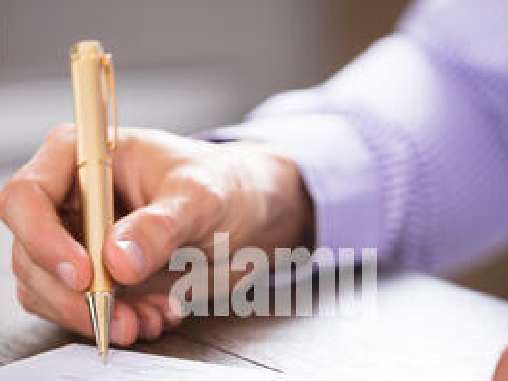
(1) Looking at the gold pen at [95, 172], how wide is it?
Solution: 12 mm
(2) Estimate the physical length of the gold pen at [95, 172] from the picture.
Solution: 125 mm
(3) What is the longest dimension of the pen clip at [110, 101]?
Solution: 37 mm
(4) At what distance from the camera does the shirt cuff at [326, 172] appear?
Solution: 752 mm
